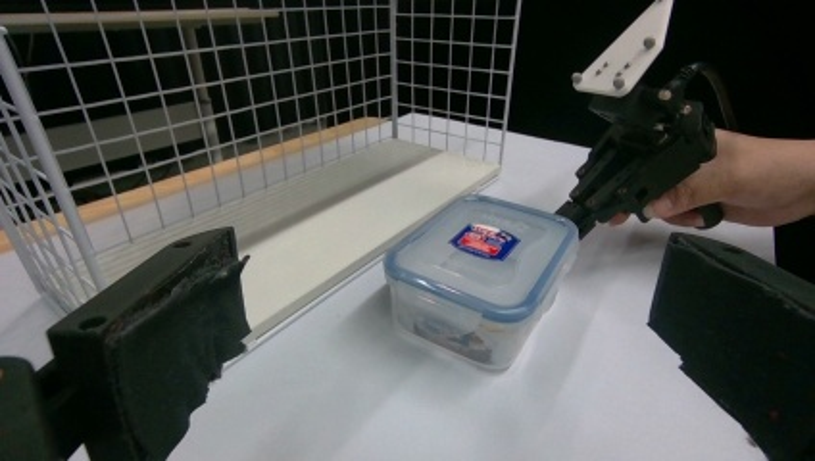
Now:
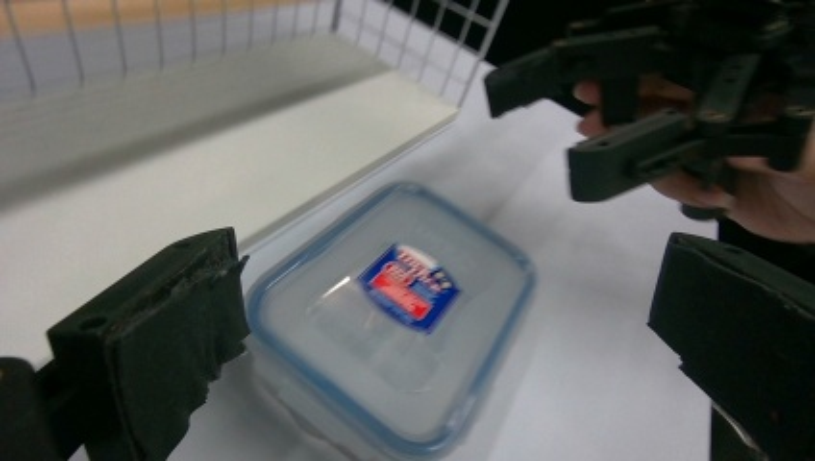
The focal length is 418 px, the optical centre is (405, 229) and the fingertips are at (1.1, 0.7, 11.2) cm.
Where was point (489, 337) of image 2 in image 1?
[547, 260]
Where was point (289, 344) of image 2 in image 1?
[415, 273]
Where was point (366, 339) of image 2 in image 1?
[463, 267]
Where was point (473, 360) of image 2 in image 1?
[538, 272]
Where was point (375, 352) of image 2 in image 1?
[470, 272]
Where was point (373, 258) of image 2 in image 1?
[457, 231]
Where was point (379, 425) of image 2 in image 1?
[480, 304]
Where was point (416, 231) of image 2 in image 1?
[481, 217]
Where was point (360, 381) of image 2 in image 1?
[463, 285]
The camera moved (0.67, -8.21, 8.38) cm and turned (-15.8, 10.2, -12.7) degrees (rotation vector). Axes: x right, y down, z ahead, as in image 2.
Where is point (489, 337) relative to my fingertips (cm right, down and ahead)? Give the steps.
Match in image 1: (547, 260)
Lens distortion: small
Corrected for the turn = (547, 260) rotated by (15.8, -10.2, 12.7) degrees = (472, 167)
Parallax in y = 167 − 337 = -170 px
Pixels from centre = 167 − 229 = -62 px
Depth = (focal length × move down − pixels from centre × move ahead) ÷ parallax = (418 × (-8.21) − (-62) × 8.38) ÷ (-170) = (-3431.78 − (-519.56)) ÷ (-170) = -2912.22 ÷ (-170) = 17.1 cm
Right of the camera = (x − centre x) × depth ÷ focal length = (489 − 405) × 17.1 ÷ 418 = 3.4 cm
Down from the camera = (y − centre y) × depth ÷ focal length = (337 − 229) × 17.1 ÷ 418 = 4.4 cm
From the fingertips = (right, down, depth) − fingertips = (3.4, 4.4, 17.1) − (1.1, 0.7, 11.2) = (2.3, 3.7, 5.9) cm
Between the fingers? no
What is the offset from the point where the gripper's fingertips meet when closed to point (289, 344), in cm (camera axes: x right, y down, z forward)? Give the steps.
Match in image 1: (415, 273)
Lens distortion: small
Corrected for the turn = (415, 273) rotated by (15.8, -10.2, 12.7) degrees = (343, 150)
Parallax in y = 150 − 344 = -194 px
Pixels from centre = 150 − 229 = -79 px
Depth = (focal length × move down − pixels from centre × move ahead) ÷ parallax = (418 × (-8.21) − (-79) × 8.38) ÷ (-194) = (-3431.78 − (-662.02)) ÷ (-194) = -2769.76 ÷ (-194) = 14.3 cm
Right of the camera = (x − centre x) × depth ÷ focal length = (289 − 405) × 14.3 ÷ 418 = -4.0 cm
Down from the camera = (y − centre y) × depth ÷ focal length = (344 − 229) × 14.3 ÷ 418 = 3.9 cm
From the fingertips = (right, down, depth) − fingertips = (-4.0, 3.9, 14.3) − (1.1, 0.7, 11.2) = (-5.1, 3.2, 3.1) cm
Between the fingers? no
